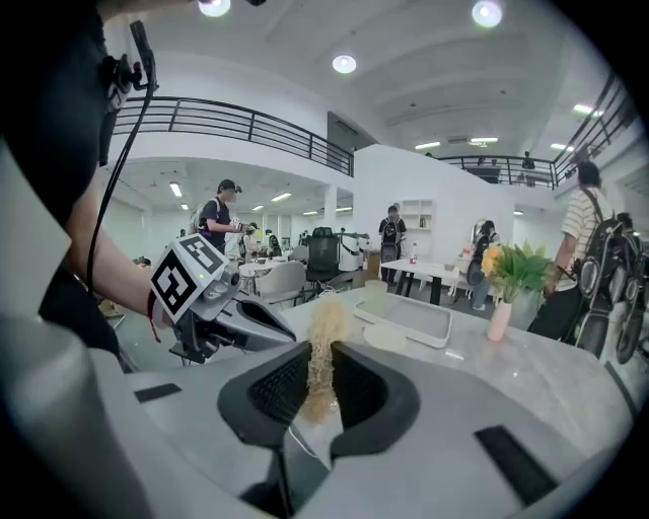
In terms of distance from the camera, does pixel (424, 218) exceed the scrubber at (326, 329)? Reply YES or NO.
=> YES
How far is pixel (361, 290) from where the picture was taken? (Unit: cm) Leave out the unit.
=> 76.5
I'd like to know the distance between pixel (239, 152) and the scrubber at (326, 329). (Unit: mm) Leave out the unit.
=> 3348
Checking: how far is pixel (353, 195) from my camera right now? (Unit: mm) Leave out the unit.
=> 4108
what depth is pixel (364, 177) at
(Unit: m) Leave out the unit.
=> 3.808
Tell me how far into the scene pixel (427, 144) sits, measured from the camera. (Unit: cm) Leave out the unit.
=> 380.5
